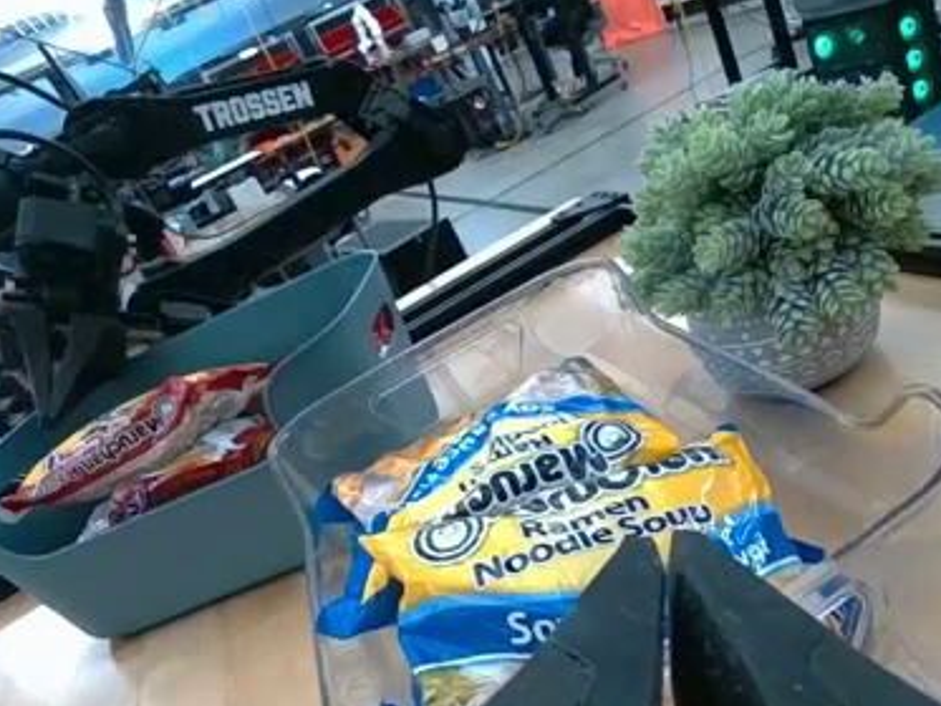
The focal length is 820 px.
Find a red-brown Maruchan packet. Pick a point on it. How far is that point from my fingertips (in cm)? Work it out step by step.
Where the fingertips would meet: at (660, 586), depth ≈ 10.9 cm
Red-brown Maruchan packet: at (145, 432), depth ≈ 47.6 cm
Ahead = object depth - fingertip depth = 47.6 - 10.9 = 36.7 cm
Right of the fingertips ≈ -26.5 cm
Down from the fingertips ≈ -2.7 cm
Distance = √(ahead² + right² + down²) = √(36.7² + (-26.5)² + (-2.7)²) = 45.3 cm
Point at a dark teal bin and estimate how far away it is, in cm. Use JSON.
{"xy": [213, 543], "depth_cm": 47.8}
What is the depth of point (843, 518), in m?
0.331
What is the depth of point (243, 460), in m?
0.477
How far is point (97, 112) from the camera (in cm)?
57.9
